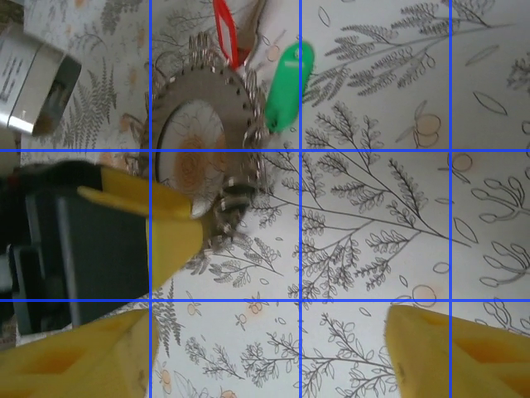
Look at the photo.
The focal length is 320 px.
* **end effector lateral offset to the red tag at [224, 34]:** Left 1.0 inches.
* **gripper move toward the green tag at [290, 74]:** Right 0.5 inches, up 2.3 inches, forward 4.5 inches.
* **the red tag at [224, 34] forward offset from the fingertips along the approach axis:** 6.0 inches.
